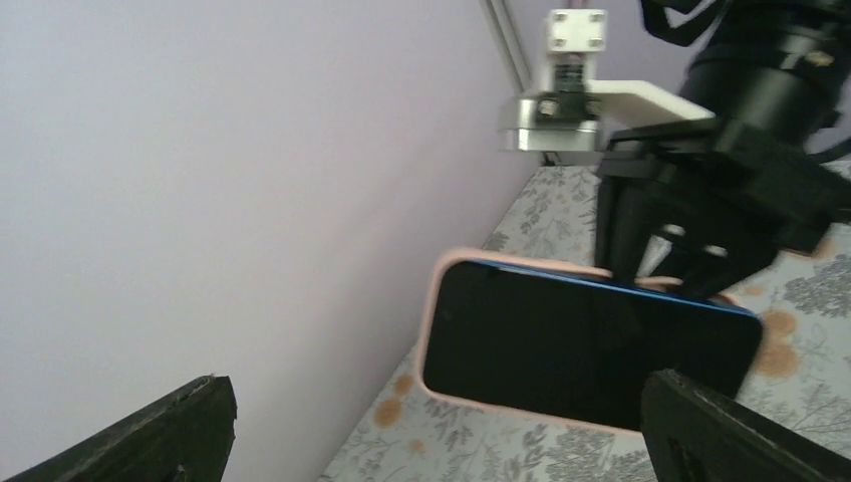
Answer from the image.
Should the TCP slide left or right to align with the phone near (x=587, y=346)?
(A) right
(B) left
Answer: (A) right
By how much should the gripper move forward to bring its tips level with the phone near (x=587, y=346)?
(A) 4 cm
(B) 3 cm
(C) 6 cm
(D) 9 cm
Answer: (D) 9 cm
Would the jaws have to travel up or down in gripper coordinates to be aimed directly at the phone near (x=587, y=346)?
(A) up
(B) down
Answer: (B) down
